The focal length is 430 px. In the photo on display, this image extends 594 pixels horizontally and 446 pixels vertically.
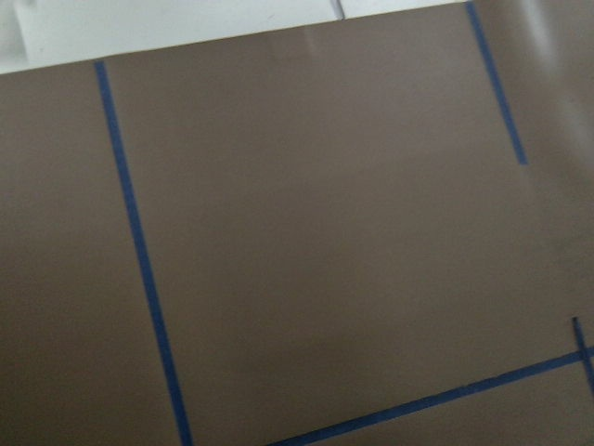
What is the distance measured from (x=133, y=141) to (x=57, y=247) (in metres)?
0.120

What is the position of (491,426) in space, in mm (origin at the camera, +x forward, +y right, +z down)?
(421, 190, 197)

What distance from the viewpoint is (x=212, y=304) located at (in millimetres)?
405

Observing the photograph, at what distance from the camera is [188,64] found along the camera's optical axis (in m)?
0.431

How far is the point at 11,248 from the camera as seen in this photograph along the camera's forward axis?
1.279ft

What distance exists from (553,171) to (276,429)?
0.391m

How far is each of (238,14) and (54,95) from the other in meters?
0.259

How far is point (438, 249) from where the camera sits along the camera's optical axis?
43.8cm

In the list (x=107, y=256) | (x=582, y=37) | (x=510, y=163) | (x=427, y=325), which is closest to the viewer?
(x=107, y=256)

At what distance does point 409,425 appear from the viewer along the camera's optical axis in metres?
0.412

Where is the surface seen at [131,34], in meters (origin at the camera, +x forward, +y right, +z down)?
(0.532, -0.205, -0.235)

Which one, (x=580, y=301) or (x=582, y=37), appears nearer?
(x=580, y=301)

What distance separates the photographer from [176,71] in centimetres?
42.8

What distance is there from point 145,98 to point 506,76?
15.07 inches

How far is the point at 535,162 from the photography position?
464 millimetres

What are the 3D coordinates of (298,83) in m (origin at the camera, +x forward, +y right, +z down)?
(0.442, 0.001, -0.146)

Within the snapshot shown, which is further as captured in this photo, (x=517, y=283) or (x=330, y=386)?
(x=517, y=283)

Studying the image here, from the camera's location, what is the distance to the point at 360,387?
0.411 metres

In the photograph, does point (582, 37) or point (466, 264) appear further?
point (582, 37)

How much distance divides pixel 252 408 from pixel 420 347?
0.171m

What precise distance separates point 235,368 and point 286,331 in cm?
5.8

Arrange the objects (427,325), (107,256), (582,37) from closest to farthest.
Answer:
(107,256)
(427,325)
(582,37)

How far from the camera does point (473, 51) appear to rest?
0.471 m
